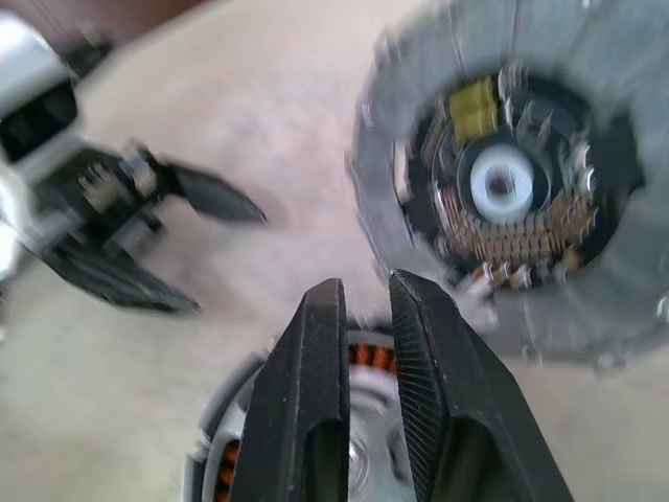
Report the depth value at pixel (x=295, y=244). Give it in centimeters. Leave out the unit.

23.9

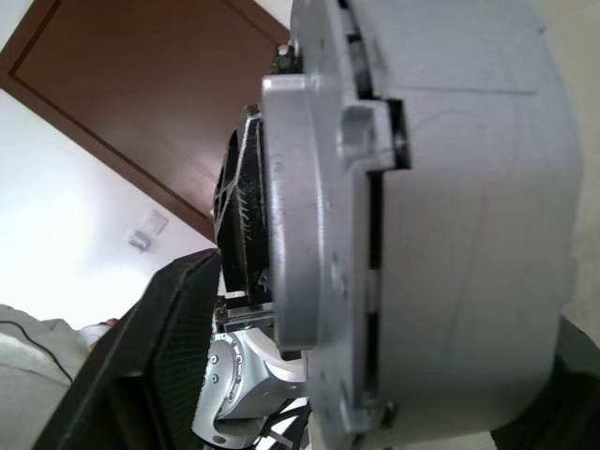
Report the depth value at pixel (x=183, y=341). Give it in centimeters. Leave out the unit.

7.1

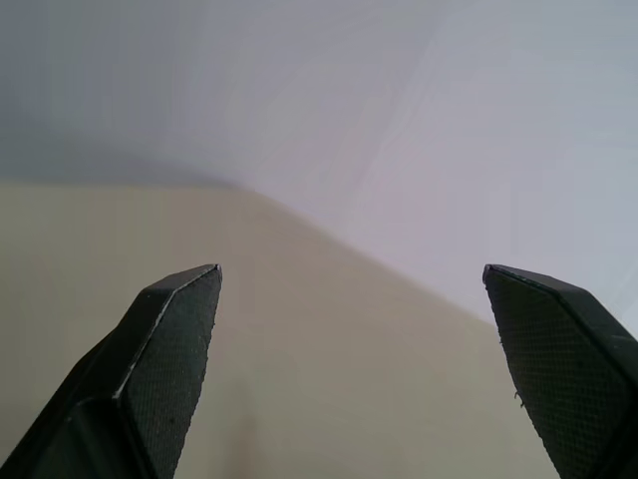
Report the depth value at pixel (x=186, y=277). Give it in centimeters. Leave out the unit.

8.5

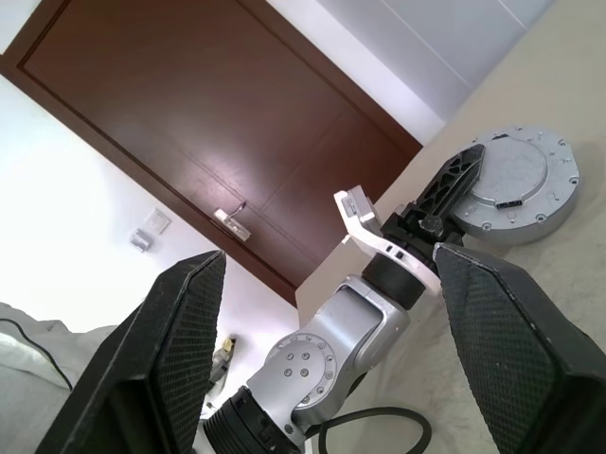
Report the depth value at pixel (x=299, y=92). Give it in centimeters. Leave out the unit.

120.1

